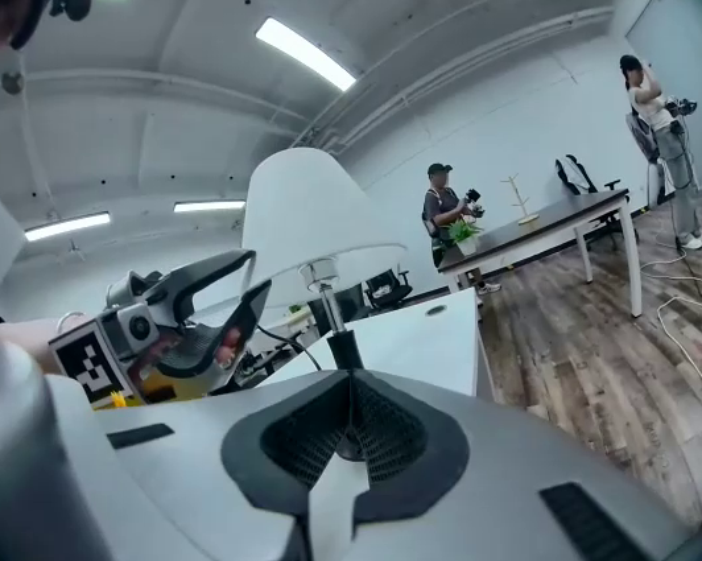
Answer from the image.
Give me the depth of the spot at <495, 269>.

~8.4 ft

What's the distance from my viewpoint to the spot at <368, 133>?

~9.7 ft

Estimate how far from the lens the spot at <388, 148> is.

~9.5 ft

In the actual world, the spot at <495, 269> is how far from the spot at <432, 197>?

~5.0 ft

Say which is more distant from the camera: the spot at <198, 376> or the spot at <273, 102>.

The spot at <273, 102>

